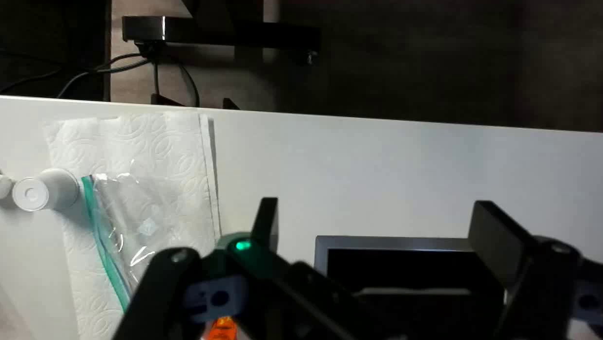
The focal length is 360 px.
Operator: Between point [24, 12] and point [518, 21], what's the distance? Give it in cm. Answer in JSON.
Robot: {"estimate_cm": 180.3}
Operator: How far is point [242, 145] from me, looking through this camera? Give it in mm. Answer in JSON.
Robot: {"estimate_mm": 445}
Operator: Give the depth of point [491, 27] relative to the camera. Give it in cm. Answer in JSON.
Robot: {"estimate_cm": 138.3}
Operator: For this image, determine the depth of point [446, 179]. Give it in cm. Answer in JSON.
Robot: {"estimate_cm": 46.5}
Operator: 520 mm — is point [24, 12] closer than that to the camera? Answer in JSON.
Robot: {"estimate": false}
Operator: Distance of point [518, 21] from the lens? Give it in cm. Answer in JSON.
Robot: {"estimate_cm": 138.8}
